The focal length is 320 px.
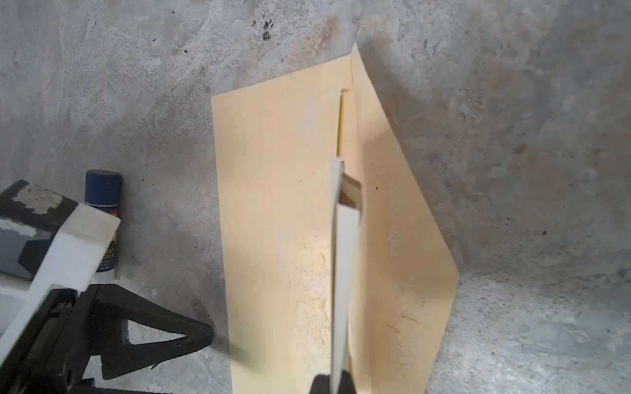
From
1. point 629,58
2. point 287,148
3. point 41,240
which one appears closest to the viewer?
point 629,58

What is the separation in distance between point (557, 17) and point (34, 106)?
19.17 inches

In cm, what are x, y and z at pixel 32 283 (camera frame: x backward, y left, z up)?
(-14.4, 12.6, -3.6)

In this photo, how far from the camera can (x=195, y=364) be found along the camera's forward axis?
0.830 ft

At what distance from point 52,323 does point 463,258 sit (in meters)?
0.225

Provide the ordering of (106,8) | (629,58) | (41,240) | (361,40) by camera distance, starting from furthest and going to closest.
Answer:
1. (106,8)
2. (361,40)
3. (41,240)
4. (629,58)

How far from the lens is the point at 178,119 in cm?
25.4

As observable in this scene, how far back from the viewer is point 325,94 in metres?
0.186

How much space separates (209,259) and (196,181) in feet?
0.184

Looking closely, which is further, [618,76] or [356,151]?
[356,151]

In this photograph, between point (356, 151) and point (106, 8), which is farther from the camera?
point (106, 8)

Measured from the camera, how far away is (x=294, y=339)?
202 millimetres

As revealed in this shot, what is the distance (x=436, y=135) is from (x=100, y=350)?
0.248 m

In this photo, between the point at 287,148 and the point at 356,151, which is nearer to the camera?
the point at 356,151

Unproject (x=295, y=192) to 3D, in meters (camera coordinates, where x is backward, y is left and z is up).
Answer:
(-0.198, 0.012, 0.002)

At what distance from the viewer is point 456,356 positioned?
0.505 ft

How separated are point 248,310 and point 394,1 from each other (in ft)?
0.650

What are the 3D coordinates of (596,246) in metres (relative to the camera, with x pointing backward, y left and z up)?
(-0.126, -0.116, -0.019)

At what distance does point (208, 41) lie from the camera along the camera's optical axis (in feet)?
0.766

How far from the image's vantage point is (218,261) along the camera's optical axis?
0.235 meters

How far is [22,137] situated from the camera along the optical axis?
39.8 centimetres

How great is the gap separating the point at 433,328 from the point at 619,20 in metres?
0.144

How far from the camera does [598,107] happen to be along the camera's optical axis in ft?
0.411
